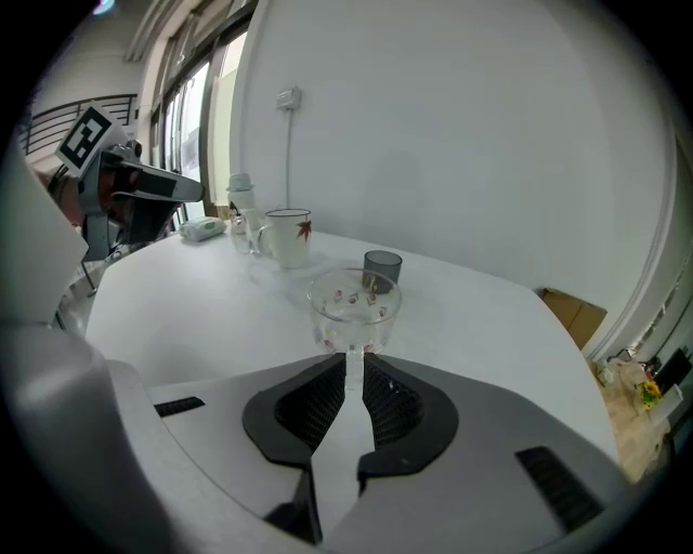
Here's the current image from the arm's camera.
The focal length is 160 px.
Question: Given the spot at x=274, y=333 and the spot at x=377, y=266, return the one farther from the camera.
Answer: spot at x=377, y=266

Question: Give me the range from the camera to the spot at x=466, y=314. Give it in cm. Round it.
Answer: 21

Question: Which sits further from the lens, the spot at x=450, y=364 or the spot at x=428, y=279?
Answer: spot at x=428, y=279

